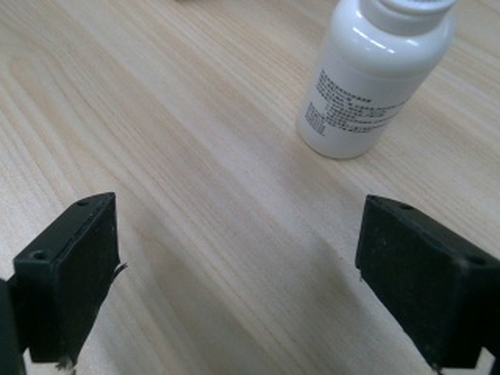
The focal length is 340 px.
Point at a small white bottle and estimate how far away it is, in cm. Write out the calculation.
Pixel: (364, 86)
Opposite edges: (320, 56), (417, 86)
Apparent size = sqrt((417 - 320)**2 + (86 - 56)**2) = 102 px
Actual size ~ 2.7 cm
Distance = focal length * actual size / apparent size = 340 * 2.7 / 102 = 9.0 cm
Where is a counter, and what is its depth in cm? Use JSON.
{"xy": [110, 117], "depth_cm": 13.9}
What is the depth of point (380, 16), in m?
0.079
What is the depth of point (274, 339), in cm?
10.5
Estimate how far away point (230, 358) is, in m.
0.104
